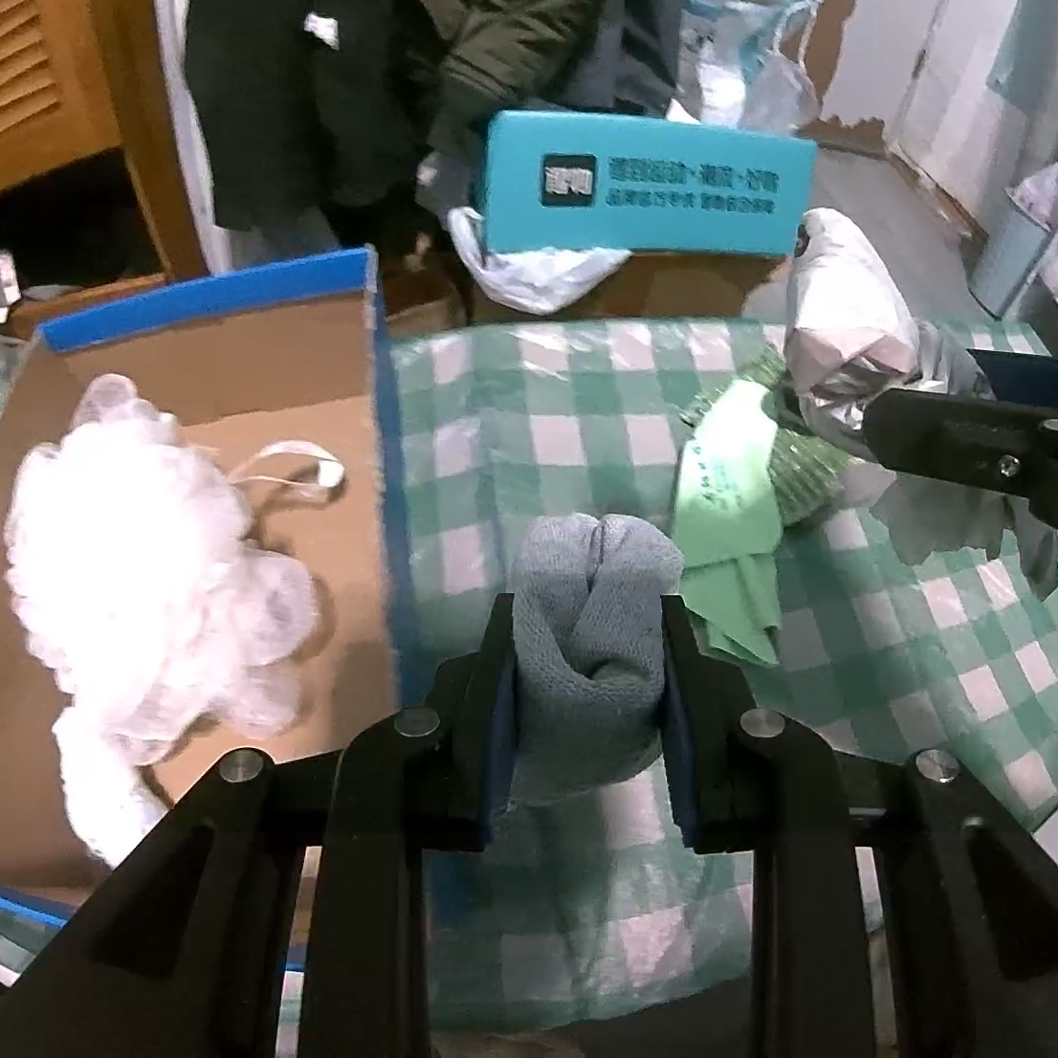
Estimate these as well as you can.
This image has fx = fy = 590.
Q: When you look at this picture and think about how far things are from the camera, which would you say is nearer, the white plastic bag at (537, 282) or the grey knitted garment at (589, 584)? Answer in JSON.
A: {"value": "grey knitted garment"}
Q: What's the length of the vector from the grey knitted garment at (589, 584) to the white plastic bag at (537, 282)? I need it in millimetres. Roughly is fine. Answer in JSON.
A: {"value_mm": 460}
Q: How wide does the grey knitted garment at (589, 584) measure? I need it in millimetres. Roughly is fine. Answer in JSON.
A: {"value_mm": 26}
